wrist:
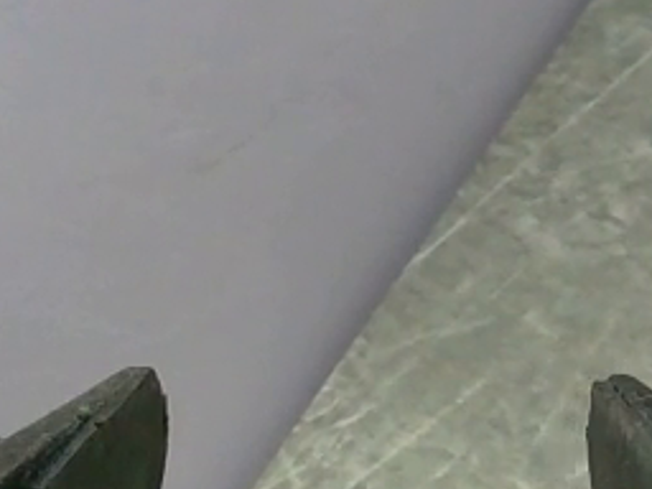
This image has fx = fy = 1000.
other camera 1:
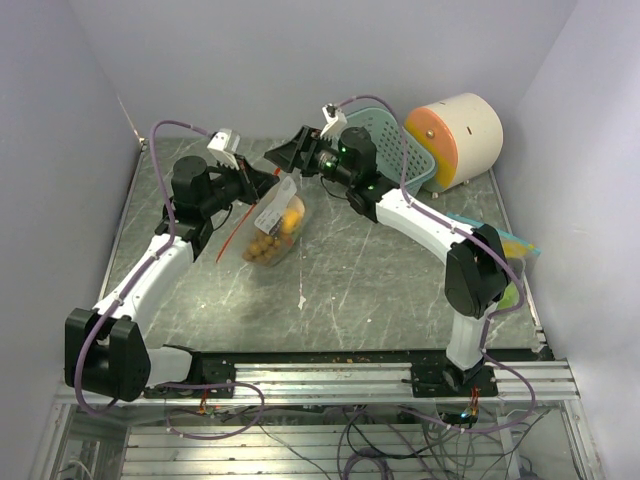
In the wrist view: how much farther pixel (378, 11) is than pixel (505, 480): 5.0 inches
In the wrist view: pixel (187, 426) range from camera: 27.6 inches
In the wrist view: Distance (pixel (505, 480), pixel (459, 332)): 4.4 inches
